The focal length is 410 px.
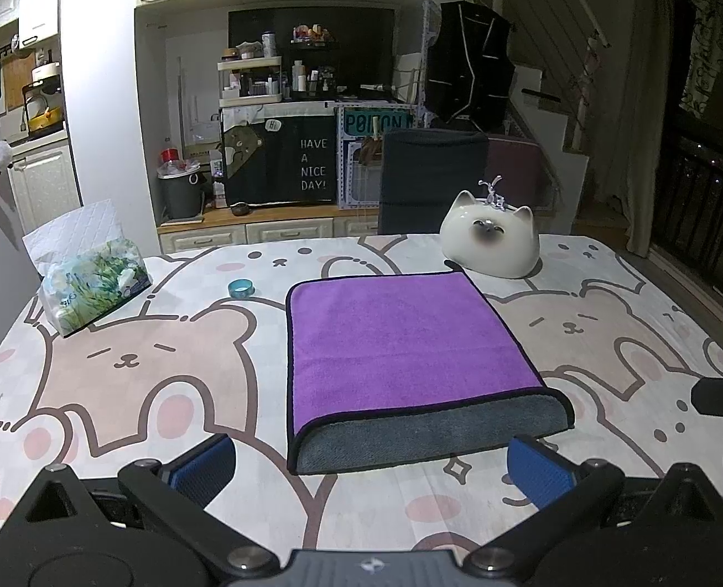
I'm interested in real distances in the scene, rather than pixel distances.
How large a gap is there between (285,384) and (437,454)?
18.5 centimetres

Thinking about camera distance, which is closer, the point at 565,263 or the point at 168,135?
the point at 565,263

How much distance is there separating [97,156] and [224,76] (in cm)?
79.8

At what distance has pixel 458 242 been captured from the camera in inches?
26.90

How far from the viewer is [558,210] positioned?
2.495m

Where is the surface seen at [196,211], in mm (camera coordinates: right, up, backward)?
(-940, 484, -2206)

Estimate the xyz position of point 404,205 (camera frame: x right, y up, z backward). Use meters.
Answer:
(0.145, 0.306, -1.402)

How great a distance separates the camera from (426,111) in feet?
6.589

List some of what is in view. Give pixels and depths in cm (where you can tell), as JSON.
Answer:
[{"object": "small teal ring", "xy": [241, 288]}, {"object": "purple towel", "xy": [400, 342], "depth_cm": 51.1}, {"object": "bear-print table", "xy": [151, 358], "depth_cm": 47.4}, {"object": "dark chair", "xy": [433, 176], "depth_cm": 136.9}, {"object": "tissue pack", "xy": [90, 276], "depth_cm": 53.2}]

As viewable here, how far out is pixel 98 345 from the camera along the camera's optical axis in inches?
19.29

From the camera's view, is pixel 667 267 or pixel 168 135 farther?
pixel 667 267

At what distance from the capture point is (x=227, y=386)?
44.1cm

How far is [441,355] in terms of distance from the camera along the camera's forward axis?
494 millimetres

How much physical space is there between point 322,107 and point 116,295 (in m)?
1.763

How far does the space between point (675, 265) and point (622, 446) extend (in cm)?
287.7

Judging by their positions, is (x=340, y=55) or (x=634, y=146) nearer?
(x=340, y=55)

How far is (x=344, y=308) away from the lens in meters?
0.568

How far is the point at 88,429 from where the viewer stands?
0.367 m
